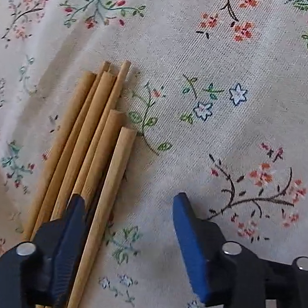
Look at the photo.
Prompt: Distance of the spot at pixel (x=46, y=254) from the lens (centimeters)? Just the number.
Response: 7.6

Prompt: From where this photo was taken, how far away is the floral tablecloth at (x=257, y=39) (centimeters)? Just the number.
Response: 10.7

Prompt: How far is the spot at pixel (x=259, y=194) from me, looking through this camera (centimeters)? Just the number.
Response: 11.6

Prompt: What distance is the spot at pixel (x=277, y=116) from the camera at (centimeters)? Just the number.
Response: 10.8

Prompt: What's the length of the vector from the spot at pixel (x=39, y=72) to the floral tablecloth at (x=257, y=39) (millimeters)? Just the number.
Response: 132

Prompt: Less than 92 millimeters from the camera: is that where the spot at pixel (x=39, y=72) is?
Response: No

